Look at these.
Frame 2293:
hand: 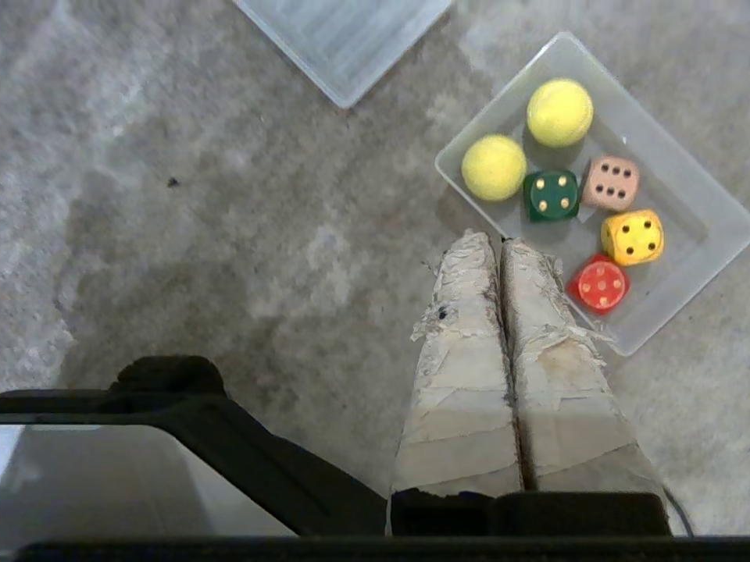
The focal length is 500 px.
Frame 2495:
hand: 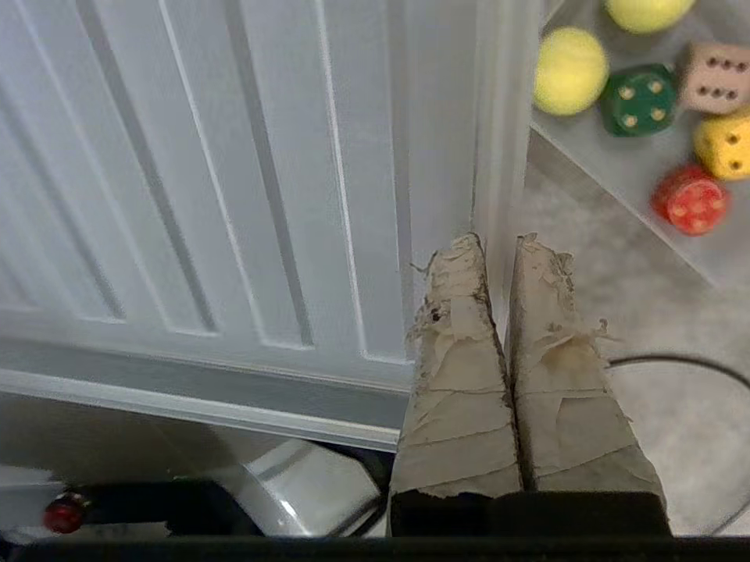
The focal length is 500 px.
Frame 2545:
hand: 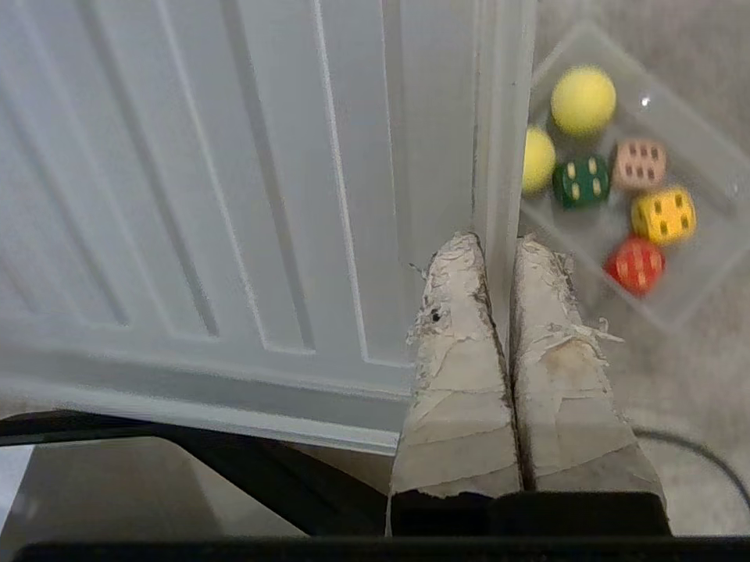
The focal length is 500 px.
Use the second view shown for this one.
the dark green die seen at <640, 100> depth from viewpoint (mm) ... 386
